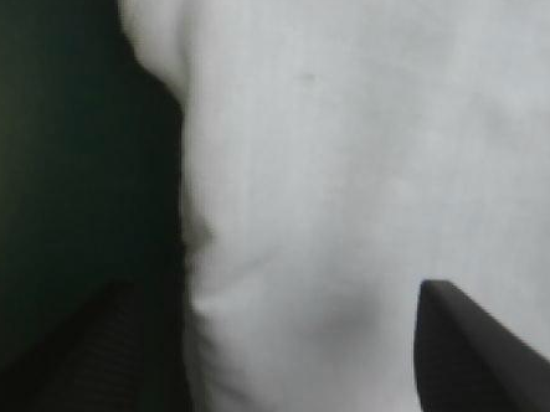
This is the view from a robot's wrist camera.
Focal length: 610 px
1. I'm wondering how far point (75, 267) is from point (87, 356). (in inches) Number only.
2.5
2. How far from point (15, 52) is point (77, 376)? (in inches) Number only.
3.3
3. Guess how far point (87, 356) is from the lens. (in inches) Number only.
3.6
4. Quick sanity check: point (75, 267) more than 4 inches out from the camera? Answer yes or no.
Yes
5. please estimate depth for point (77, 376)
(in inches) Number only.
3.4
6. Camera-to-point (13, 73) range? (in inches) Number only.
5.5
